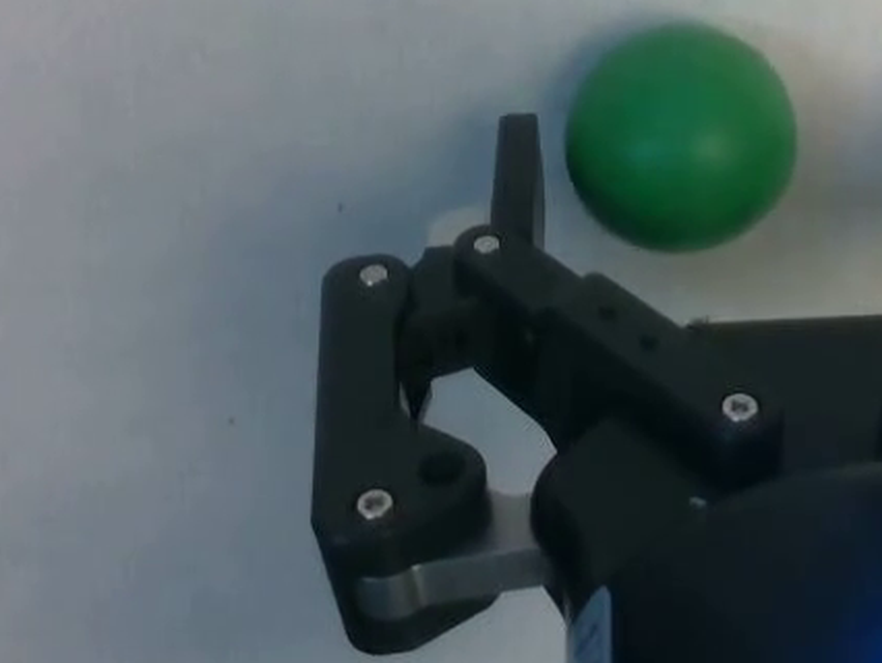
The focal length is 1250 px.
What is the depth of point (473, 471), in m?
0.149
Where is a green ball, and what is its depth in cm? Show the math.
Location: (680, 133)
Opposite edges: (597, 221), (761, 57)
Apparent span = sqrt((761 - 597)**2 + (221 - 57)**2) = 232 px
Physical span ~ 4.3 cm
Distance = focal length * physical span / apparent span = 1250 * 4.3 / 232 = 23.2 cm
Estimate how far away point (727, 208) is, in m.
0.232
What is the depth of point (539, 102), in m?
0.265
